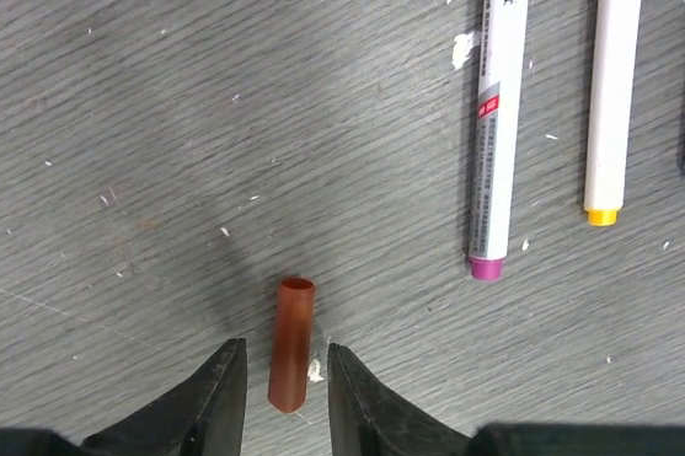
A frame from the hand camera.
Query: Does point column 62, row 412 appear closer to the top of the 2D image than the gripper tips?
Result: No.
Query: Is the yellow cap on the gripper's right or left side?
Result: Right.
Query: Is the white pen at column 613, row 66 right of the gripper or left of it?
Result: Right.
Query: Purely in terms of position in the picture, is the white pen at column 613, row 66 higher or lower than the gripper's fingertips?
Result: Higher.
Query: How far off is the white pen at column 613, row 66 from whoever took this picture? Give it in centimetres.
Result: Approx. 13 centimeters.
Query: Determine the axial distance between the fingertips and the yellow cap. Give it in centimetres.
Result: Approx. 3 centimeters.
